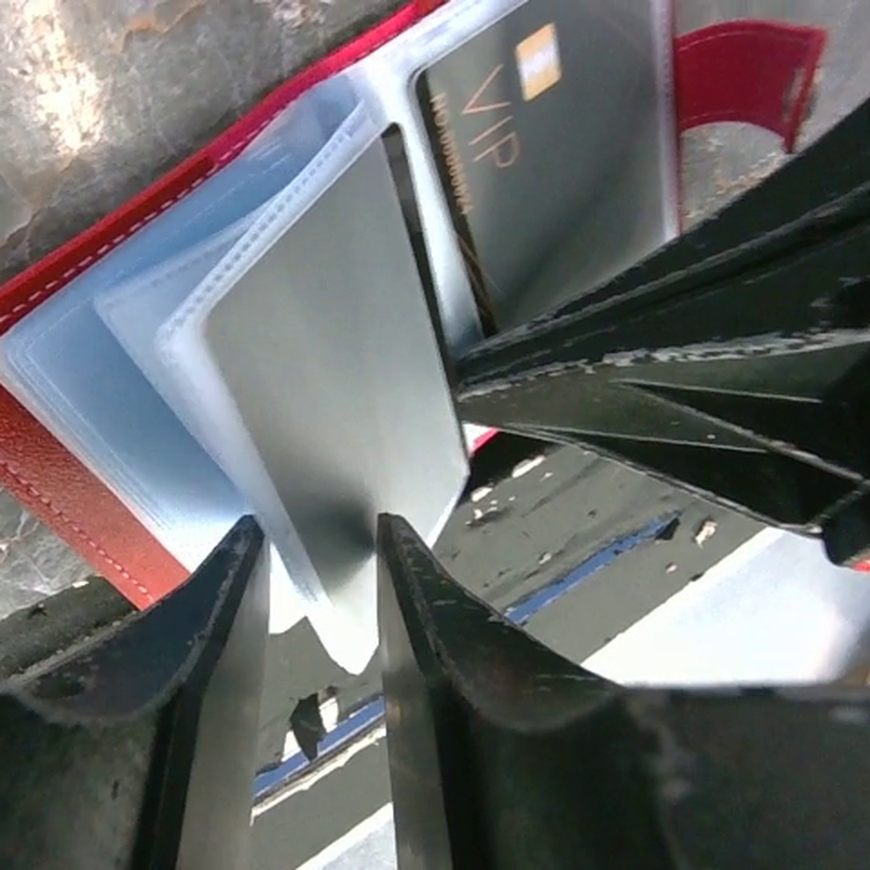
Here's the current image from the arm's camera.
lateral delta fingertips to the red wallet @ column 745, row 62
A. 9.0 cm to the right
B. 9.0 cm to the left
A
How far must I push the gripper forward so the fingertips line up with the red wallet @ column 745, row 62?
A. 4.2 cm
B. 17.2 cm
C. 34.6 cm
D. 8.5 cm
D
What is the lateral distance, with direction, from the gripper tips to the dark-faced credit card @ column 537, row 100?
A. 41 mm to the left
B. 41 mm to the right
B
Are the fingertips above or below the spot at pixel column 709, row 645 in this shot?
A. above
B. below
A
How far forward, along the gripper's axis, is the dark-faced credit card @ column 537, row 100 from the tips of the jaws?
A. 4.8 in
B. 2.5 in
B
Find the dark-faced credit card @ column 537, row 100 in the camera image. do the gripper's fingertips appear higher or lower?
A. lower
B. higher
A
